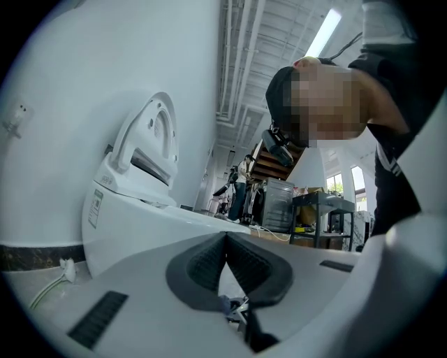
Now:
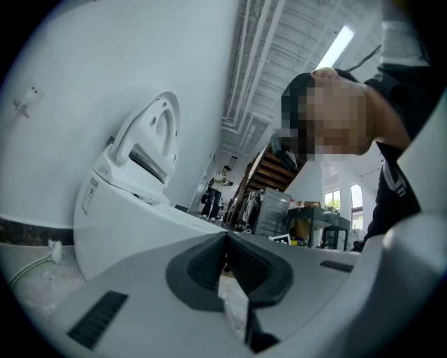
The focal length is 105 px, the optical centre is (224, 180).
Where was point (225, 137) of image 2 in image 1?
[222, 132]
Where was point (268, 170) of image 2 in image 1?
[268, 161]
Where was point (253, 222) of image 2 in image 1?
[259, 213]
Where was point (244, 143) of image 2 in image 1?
[241, 136]
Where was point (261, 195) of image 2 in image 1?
[264, 186]
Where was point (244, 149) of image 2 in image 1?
[242, 142]
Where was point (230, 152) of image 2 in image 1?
[228, 146]
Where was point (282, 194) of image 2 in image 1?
[284, 182]
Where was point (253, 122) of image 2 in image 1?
[247, 114]
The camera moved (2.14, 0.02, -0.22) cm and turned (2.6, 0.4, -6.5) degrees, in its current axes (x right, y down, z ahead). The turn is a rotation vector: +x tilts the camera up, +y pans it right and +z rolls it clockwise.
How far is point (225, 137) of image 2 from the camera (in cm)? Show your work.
Match in image 1: (222, 132)
Lens distortion: small
Without the rotation = (222, 132) rotated by (-2.6, -0.4, 6.5) degrees = (226, 138)
Disparity in x = 226 - 225 = 1 px, too small to triangulate
Depth by eye: about 307.0 cm
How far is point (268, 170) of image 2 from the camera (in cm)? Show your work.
Match in image 1: (268, 161)
Lens distortion: small
Without the rotation = (268, 161) rotated by (-2.6, -0.4, 6.5) degrees = (268, 171)
Disparity in y = 171 - 170 = 1 px, too small to triangulate
Depth by eye: about 307.1 cm
